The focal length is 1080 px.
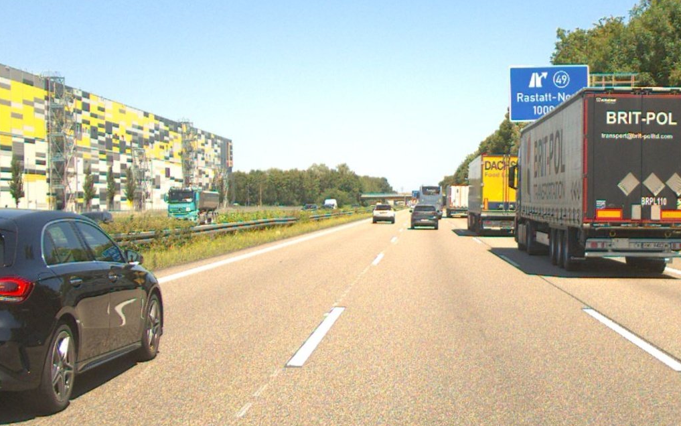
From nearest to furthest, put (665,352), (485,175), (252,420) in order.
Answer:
(252,420) → (665,352) → (485,175)

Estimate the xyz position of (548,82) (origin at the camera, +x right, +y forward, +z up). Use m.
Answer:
(11.04, 56.65, 6.63)

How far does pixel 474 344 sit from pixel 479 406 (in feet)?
12.7

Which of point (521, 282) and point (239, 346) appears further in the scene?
point (521, 282)

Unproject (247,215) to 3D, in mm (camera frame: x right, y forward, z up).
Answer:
(-4343, 51509, -114)

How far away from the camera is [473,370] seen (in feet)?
33.2

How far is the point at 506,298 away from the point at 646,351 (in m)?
6.67

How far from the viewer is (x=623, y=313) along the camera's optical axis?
50.9 ft

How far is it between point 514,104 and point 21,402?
51.2 meters

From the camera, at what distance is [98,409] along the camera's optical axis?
8.35m

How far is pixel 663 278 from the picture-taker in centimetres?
2316

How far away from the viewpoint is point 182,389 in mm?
9235

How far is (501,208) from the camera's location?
52.7 m

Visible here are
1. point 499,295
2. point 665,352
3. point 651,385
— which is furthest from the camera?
point 499,295

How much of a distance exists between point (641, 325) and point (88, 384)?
310 inches

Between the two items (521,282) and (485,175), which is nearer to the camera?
(521,282)

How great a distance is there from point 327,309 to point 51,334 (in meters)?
5.04

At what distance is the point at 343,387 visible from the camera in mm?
9256

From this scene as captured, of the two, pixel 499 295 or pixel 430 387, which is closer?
pixel 430 387

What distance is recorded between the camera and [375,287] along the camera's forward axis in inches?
798

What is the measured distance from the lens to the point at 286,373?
10.1 metres

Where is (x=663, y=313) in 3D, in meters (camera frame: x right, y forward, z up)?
(4.70, 15.42, -1.40)

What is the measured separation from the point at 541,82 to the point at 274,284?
38.4 m
